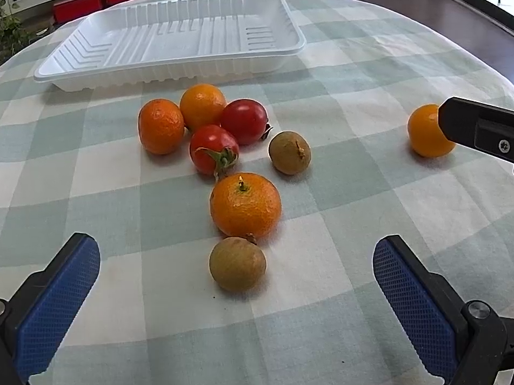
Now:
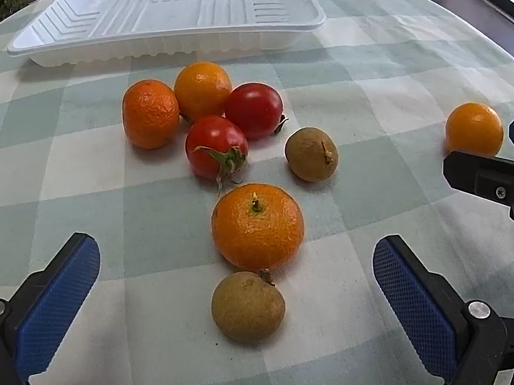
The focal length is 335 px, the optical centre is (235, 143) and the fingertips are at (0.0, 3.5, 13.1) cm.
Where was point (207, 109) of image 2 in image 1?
[206, 121]
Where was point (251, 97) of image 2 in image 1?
[241, 110]
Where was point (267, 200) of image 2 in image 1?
[250, 183]
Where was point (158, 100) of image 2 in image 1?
[167, 114]
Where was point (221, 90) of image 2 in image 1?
[217, 106]
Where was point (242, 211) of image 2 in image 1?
[231, 191]
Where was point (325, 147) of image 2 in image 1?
[298, 145]
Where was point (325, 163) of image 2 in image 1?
[299, 158]
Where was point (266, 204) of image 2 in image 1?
[249, 186]
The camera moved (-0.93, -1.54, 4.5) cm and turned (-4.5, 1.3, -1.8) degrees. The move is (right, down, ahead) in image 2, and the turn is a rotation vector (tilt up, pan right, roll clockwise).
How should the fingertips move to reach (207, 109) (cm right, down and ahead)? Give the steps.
In image 1: (206, 121)
Lens distortion: small
With the camera's turn undone = (206, 121) rotated by (4.5, -1.3, 1.8) degrees = (199, 93)
Disparity in y = 93 - 109 = -16 px
Pixels from centre = 93 - 143 = -50 px
Depth = (focal length * move down - pixels from centre * move ahead) / disparity = (335 * (-1.54) - (-50) * 4.5) / (-16) = (-515.9 - (-225)) / (-16) = -290.9 / (-16) = 18.2 cm
Right of the camera = (x - centre x) * depth / focal length = (207 - 235) * 18.2 / 335 = -1.5 cm
Down from the camera = (y - centre y) * depth / focal length = (109 - 143) * 18.2 / 335 = -1.8 cm
Offset = (right, down, depth) - fingertips = (-1.5, -1.8, 18.2) - (0.0, 3.5, 13.1) = (-1.5, -5.3, 5.1) cm
Would closing now pinch that exact spot? no
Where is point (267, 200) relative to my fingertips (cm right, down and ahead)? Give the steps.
In image 1: (250, 183)
Lens distortion: small
With the camera's turn undone = (250, 183) rotated by (4.5, -1.3, 1.8) degrees = (241, 157)
Disparity in y = 157 - 200 = -43 px
Pixels from centre = 157 - 143 = 14 px
Depth = (focal length * move down - pixels from centre * move ahead) / disparity = (335 * (-1.54) - 14 * 4.5) / (-43) = (-515.9 - 63) / (-43) = -578.9 / (-43) = 13.5 cm
Right of the camera = (x - centre x) * depth / focal length = (267 - 235) * 13.5 / 335 = 1.3 cm
Down from the camera = (y - centre y) * depth / focal length = (200 - 143) * 13.5 / 335 = 2.3 cm
Offset = (right, down, depth) - fingertips = (1.3, 2.3, 13.5) - (0.0, 3.5, 13.1) = (1.3, -1.2, 0.4) cm
Would closing now pinch that exact spot? maybe
